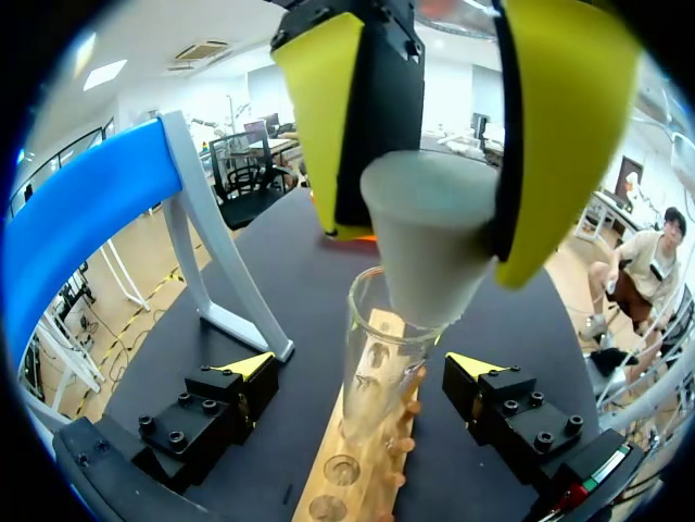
Input: between point (471, 139) and point (286, 430) which is further from camera
Output: point (471, 139)
Input: between point (275, 86) and point (190, 228) which is further from camera
Output: point (275, 86)
Input: between point (185, 244) and point (401, 460) which is further from camera
Output: point (185, 244)
Input: Quick sanity check: point (216, 337) more than 10 cm out from the camera?
Output: yes
Input: Distance of point (471, 139) relative to point (401, 460)? (in centimetres) A rough figure will do.
Output: 498 cm
